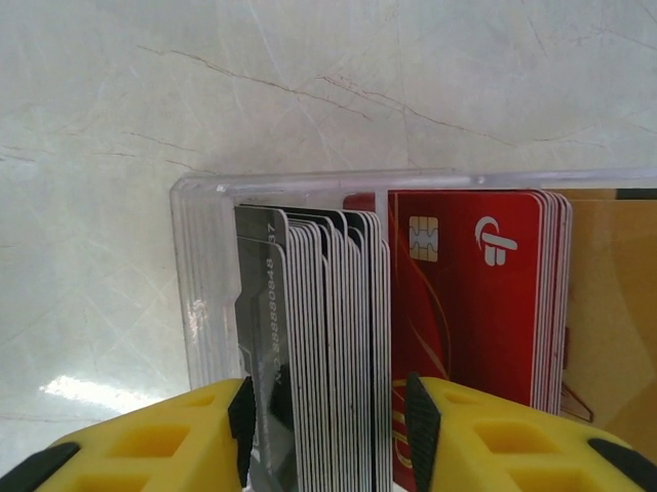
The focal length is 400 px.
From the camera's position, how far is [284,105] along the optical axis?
12.8 centimetres

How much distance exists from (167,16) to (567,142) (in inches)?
5.70

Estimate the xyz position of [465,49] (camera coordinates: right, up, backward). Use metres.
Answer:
(0.049, 0.068, -0.137)

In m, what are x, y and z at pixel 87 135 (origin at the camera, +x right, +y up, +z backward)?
(-0.070, 0.033, -0.119)

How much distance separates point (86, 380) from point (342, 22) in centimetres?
14.2

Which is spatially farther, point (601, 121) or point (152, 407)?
point (601, 121)

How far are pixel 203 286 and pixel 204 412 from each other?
0.065 meters

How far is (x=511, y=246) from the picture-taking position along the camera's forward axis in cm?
8.4

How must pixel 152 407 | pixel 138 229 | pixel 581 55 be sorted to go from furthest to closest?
pixel 581 55 > pixel 138 229 > pixel 152 407

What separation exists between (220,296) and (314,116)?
67mm

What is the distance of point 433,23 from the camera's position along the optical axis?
13.4 cm

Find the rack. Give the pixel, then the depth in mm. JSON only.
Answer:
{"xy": [200, 267], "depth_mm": 131}

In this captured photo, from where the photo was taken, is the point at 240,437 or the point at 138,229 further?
the point at 138,229

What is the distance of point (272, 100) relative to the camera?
0.128 m

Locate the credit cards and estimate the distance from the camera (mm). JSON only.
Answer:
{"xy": [472, 297], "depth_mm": 92}

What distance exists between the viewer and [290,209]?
0.294 feet

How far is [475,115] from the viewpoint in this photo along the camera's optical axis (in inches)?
5.59

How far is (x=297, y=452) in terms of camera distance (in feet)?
0.274

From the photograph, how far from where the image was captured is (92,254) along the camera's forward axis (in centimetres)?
12.4
